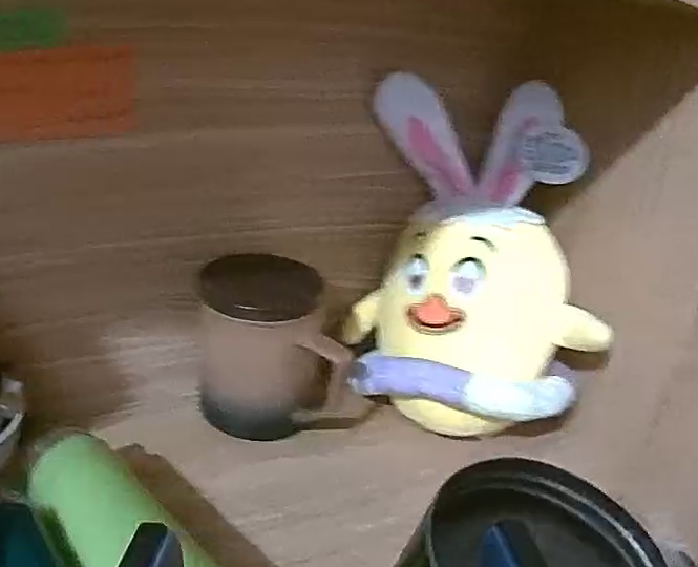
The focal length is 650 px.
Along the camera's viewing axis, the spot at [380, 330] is 509 mm out.
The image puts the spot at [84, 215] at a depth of 424 mm.
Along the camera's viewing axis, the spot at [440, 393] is 431 mm out.
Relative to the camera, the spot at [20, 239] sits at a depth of 407 mm.
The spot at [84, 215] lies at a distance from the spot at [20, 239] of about 48 mm.
